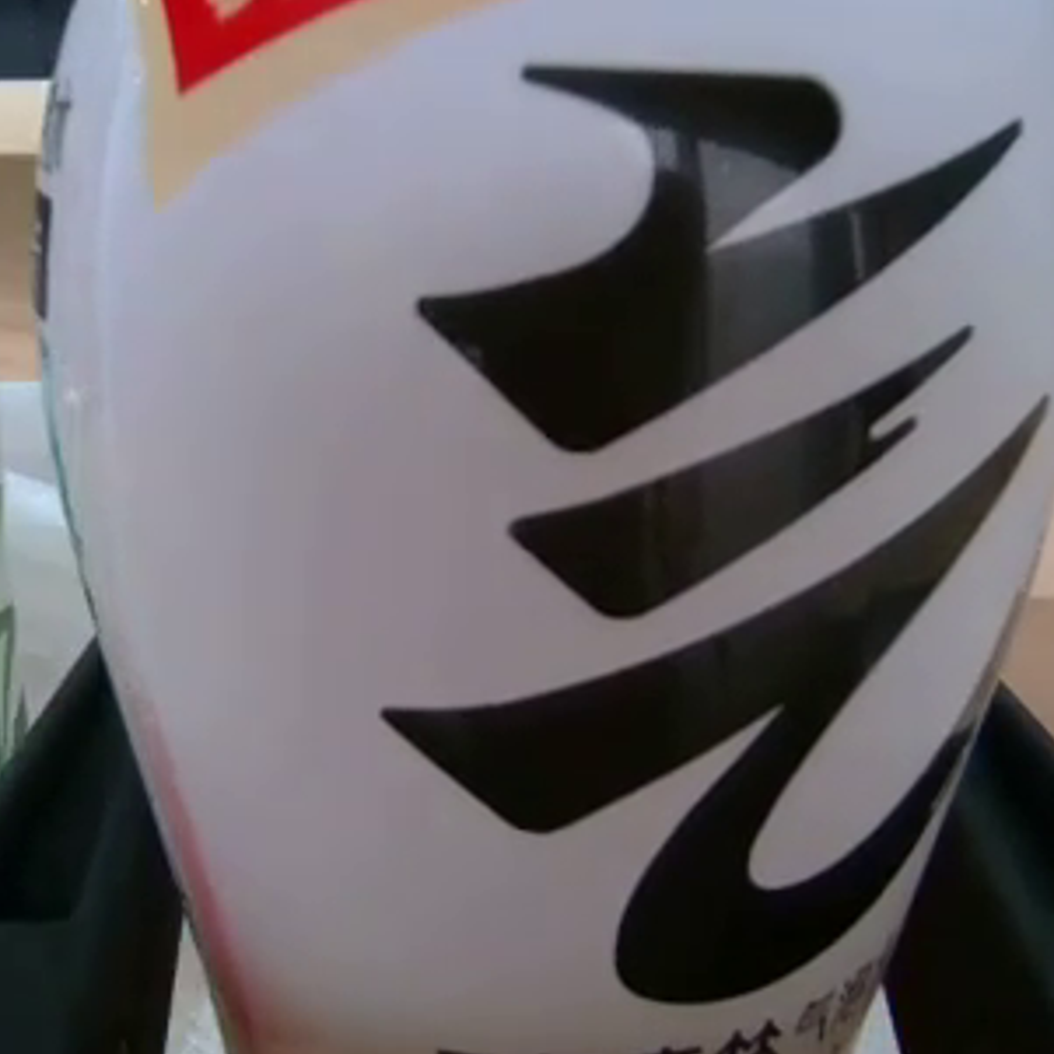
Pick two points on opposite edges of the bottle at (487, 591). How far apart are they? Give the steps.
Real size ~ 5.6 cm
Edges: (92, 591), (1020, 591)
Apparent size = 1020 - 92 = 928 px
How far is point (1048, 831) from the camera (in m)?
0.089
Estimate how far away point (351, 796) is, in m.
0.067
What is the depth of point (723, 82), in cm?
5.1
